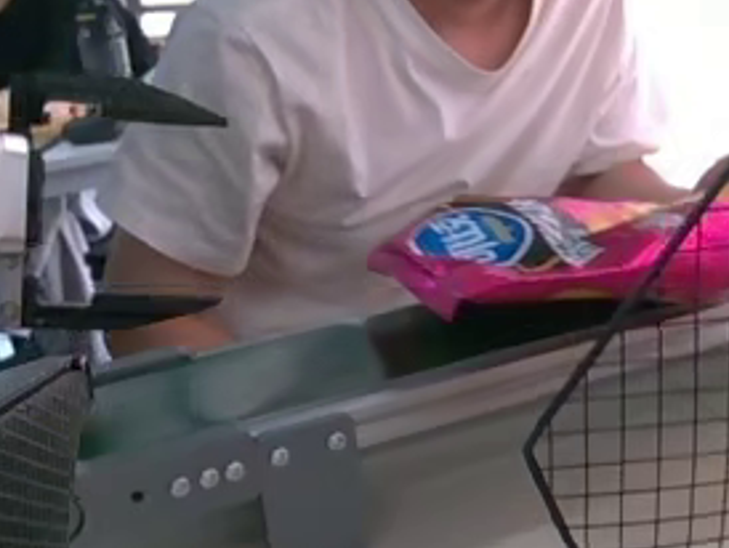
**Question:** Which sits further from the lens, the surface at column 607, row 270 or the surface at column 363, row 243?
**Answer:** the surface at column 363, row 243

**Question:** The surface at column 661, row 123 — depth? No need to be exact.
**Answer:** 94 centimeters

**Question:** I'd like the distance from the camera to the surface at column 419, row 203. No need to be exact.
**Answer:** 84 centimeters

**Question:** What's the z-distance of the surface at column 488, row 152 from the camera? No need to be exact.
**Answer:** 85 centimeters

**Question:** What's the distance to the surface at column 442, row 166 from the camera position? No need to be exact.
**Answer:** 84 centimeters

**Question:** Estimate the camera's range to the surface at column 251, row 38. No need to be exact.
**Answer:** 76 centimeters

